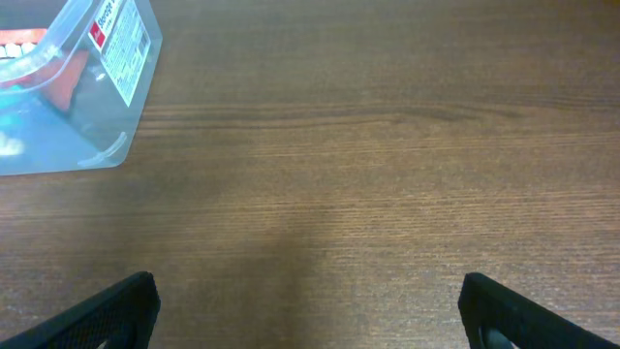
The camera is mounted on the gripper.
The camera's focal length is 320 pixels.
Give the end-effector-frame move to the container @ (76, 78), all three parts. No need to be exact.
14 cm to the left, 5 cm up, 12 cm forward
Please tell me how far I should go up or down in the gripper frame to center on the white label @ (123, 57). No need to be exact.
5 cm up
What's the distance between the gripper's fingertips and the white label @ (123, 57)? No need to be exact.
23 cm
